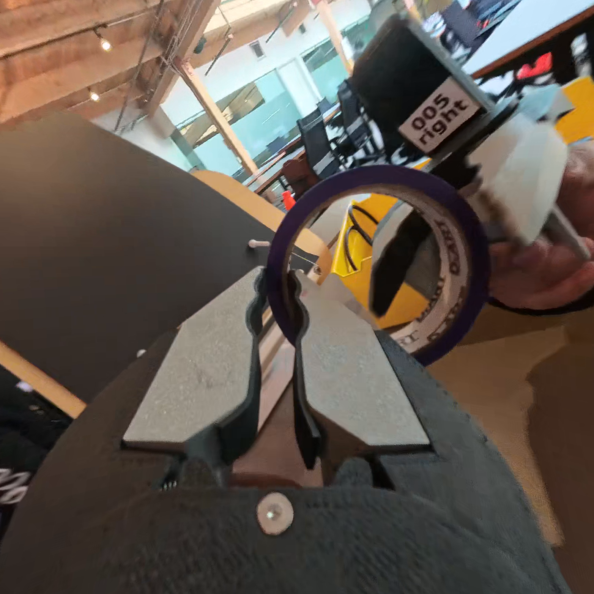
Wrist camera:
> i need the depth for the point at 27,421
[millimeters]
1159mm
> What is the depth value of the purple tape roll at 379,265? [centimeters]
14.4cm
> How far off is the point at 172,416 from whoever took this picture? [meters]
0.067m
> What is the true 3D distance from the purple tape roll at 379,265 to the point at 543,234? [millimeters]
98mm
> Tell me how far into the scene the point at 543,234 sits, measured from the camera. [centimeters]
17.1cm
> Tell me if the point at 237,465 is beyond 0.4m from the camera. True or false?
False
